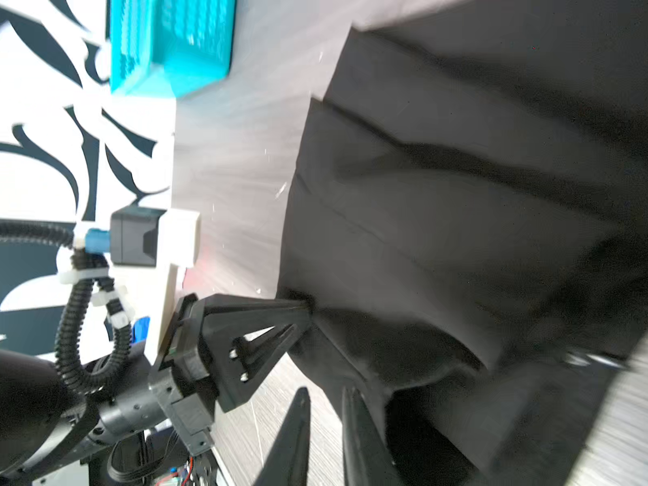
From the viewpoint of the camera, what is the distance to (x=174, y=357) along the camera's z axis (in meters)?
0.17

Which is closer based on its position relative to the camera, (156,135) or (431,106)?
(431,106)

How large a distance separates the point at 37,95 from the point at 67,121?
0.166 feet

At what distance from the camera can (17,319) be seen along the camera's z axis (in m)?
0.54

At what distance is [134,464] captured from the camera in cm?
39.4

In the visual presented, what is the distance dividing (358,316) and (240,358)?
0.307ft

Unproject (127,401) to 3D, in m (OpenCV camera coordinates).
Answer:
(-0.128, 0.096, 0.178)

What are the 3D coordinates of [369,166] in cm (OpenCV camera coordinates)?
(2.9, -4.5, 17.2)

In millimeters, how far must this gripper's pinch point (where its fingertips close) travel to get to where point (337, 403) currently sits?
129

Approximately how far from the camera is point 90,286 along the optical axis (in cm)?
16.3

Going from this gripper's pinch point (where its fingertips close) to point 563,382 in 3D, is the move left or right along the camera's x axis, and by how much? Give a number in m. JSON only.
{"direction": "right", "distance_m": 0.108}

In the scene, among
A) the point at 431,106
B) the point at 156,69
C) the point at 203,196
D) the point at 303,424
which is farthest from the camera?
the point at 203,196

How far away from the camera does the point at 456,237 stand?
13.7 centimetres

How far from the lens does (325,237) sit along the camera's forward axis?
0.20 meters

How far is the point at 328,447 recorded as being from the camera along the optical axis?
23.5 cm

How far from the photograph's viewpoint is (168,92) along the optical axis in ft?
1.67

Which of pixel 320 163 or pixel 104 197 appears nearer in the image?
pixel 320 163

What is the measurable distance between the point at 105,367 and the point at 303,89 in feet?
0.87

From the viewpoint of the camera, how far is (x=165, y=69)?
0.34 m

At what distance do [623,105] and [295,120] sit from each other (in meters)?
0.24

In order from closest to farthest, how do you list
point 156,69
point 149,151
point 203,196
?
point 156,69, point 203,196, point 149,151

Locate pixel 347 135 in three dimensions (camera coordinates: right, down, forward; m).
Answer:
(0.016, -0.069, 0.188)

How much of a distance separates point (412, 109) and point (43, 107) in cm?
68.8

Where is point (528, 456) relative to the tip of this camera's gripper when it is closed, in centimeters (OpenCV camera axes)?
(9.8, 4.5, 3.4)

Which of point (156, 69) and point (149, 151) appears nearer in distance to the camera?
point (156, 69)

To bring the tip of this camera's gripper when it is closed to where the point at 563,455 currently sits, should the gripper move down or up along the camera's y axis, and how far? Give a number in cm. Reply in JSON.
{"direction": "down", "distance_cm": 3.9}

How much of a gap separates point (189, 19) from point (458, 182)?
1.226ft
